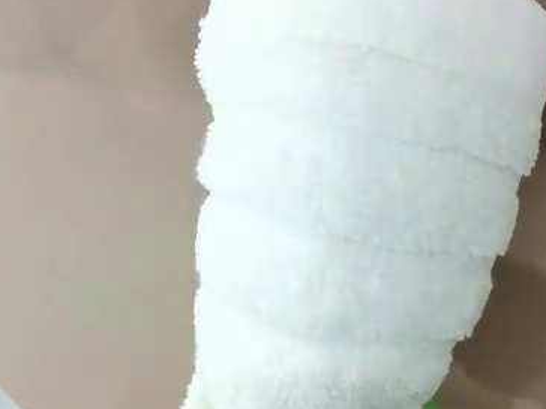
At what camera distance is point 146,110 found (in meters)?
0.231

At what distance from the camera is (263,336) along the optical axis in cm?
10.3

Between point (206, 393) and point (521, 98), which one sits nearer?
point (521, 98)

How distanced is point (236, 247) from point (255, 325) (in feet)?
0.051

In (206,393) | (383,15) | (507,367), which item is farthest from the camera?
(507,367)

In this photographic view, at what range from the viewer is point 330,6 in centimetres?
9.1

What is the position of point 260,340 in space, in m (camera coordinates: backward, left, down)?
(-0.104, 0.003, 0.026)

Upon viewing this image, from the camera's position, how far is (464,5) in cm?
8.8

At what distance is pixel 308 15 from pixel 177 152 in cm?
13.7

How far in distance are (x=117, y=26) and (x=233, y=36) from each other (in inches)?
6.32

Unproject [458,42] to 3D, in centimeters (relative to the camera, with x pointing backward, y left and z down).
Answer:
(-8.9, -3.2, -2.9)

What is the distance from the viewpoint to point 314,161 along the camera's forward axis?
0.095 metres

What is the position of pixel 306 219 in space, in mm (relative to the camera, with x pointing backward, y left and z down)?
(-97, -6, 3)

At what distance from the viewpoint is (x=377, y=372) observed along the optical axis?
99mm

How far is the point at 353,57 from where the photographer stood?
0.299 feet

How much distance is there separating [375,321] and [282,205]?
0.090 feet

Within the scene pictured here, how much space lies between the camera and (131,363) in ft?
0.831

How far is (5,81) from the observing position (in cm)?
30.9

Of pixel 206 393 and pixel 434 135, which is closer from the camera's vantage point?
pixel 434 135

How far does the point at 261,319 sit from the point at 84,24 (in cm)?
21.2

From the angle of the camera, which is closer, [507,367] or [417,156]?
[417,156]

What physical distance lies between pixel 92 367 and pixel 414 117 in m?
0.243

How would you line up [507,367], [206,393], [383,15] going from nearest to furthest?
[383,15], [206,393], [507,367]
